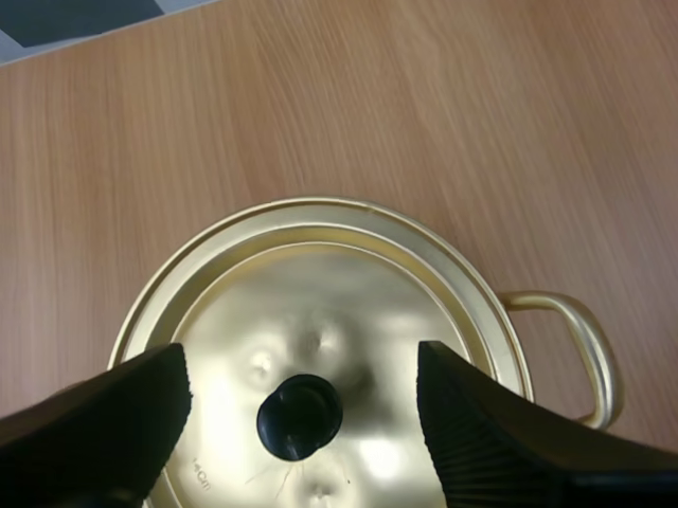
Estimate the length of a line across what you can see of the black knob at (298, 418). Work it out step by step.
True size ≈ 3.2 cm
Endpoints: (267, 450), (332, 386)
Size in the image = √((332 - 267)² + (450 - 386)²) = 91 px
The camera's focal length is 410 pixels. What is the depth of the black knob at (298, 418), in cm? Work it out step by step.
Distance from the camera = focal length · true size / size in the image = 410 · 3.2 / 91 = 14.4 cm
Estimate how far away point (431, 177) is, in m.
0.25
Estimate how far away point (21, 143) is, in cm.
29.8
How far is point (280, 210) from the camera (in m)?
0.18
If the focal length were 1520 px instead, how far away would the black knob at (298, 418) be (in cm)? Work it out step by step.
Distance from the camera = focal length · true size / size in the image = 1520 · 3.2 / 91 = 53.5 cm
